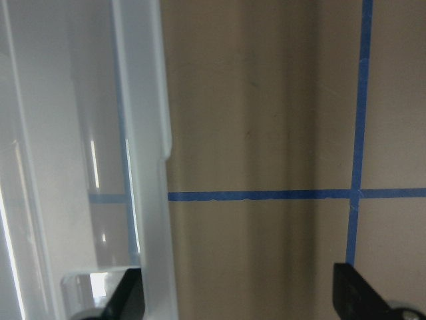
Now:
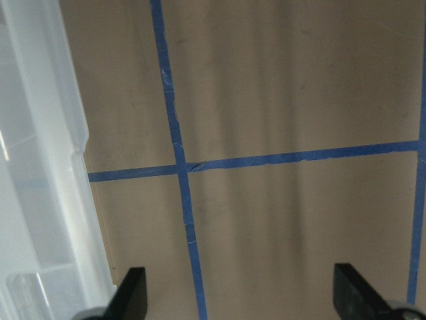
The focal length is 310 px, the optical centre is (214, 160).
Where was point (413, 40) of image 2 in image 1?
[347, 100]
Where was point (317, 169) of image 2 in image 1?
[258, 208]
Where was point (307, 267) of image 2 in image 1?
[245, 302]
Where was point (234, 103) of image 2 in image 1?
[185, 141]
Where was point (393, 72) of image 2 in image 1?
[329, 126]
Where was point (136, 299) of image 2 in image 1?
on the gripper
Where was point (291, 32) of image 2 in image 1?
[241, 83]
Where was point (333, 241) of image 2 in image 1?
[271, 278]
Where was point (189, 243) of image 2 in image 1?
hidden
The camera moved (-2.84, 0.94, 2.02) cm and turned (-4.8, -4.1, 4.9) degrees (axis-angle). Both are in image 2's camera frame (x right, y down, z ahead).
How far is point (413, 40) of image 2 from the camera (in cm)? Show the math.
Match in image 1: (347, 100)
Lens distortion: small
Corrected for the turn = (347, 100) rotated by (4.8, 4.1, -4.9) degrees = (370, 57)
Shift in x = 370 - 413 = -43 px
Pixels from centre = 370 - 214 = 156 px
Depth = (focal length * move right - pixels from centre * move ahead) / shift = (310 * (-2.84) - 156 * 2.02) / (-43) = (-880.4 - 315.12) / (-43) = -1195.52 / (-43) = 27.8 cm
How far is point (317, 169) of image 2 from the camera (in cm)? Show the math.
Match in image 1: (258, 208)
Lens distortion: small
Corrected for the turn = (258, 208) rotated by (4.8, 4.1, -4.9) degrees = (283, 177)
Shift in x = 283 - 317 = -34 px
Pixels from centre = 283 - 214 = 69 px
Depth = (focal length * move right - pixels from centre * move ahead) / shift = (310 * (-2.84) - 69 * 2.02) / (-34) = (-880.4 - 139.38) / (-34) = -1019.78 / (-34) = 30.0 cm
